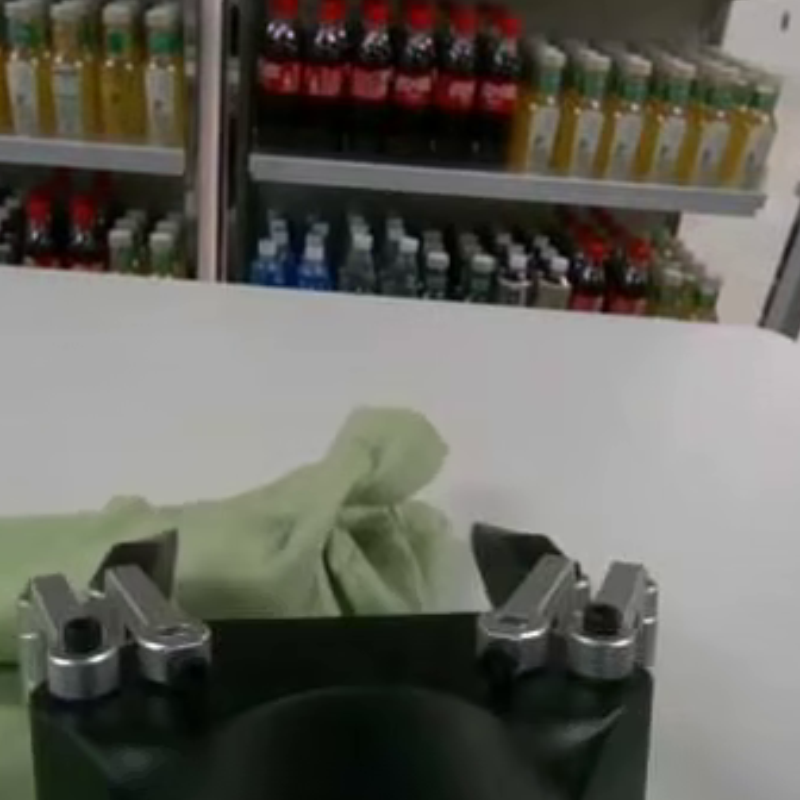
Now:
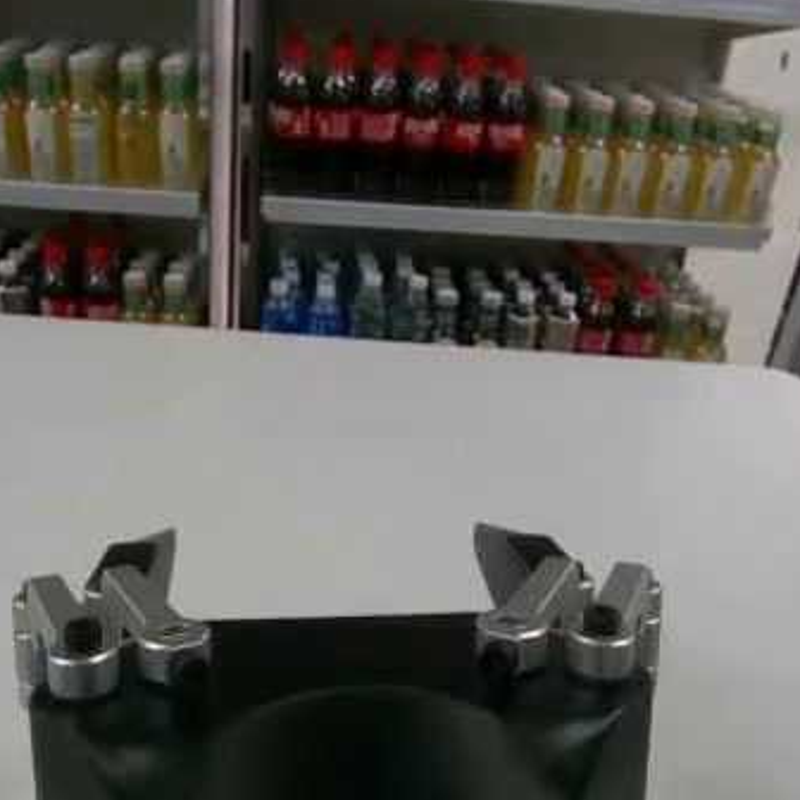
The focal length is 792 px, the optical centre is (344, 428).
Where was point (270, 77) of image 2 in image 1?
[259, 31]
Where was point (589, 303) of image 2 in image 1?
[581, 269]
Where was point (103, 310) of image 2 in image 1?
[88, 267]
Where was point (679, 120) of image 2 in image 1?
[676, 81]
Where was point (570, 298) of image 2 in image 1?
[562, 264]
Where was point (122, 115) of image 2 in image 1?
[107, 68]
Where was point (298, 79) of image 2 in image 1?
[288, 33]
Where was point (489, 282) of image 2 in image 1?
[480, 246]
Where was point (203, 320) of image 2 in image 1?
[191, 277]
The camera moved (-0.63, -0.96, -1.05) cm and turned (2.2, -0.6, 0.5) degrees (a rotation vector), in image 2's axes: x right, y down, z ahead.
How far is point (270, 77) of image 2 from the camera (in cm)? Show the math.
In image 1: (259, 31)
Lens distortion: small
Without the rotation = (259, 31) rotated by (-2.2, 0.6, -0.5) degrees = (266, 69)
Parallax in y = 69 - 77 = -8 px, too small to triangulate
Estimated depth ~ 124.9 cm
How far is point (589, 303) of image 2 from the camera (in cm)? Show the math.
In image 1: (581, 269)
Lens distortion: small
Without the rotation = (581, 269) rotated by (-2.2, 0.6, -0.5) degrees = (587, 298)
Parallax in y = 298 - 303 = -5 px, too small to triangulate
Estimated depth ~ 141.3 cm
